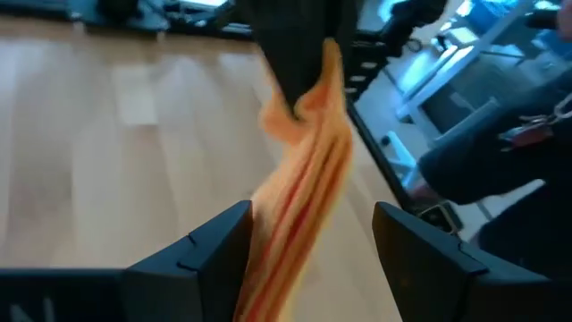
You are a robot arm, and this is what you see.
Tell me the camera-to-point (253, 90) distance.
About 18.8 in.
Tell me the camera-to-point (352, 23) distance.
About 4.1 in.
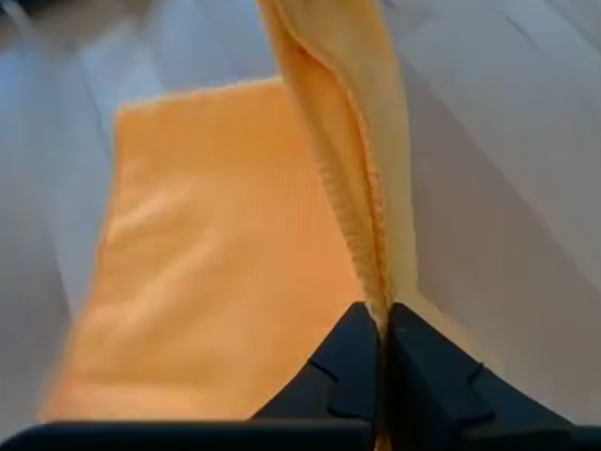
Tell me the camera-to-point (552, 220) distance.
About 9.1 in.
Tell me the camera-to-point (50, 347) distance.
About 10.2 in.
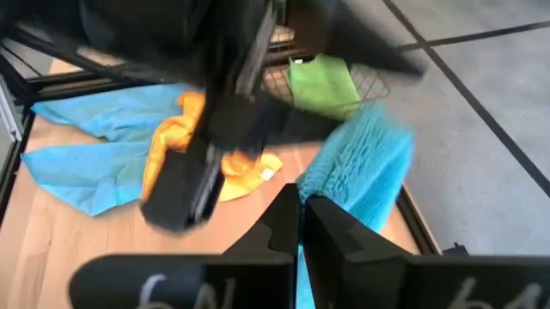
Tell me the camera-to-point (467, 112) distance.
About 68.9 in.
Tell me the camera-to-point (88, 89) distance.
About 26.4 in.
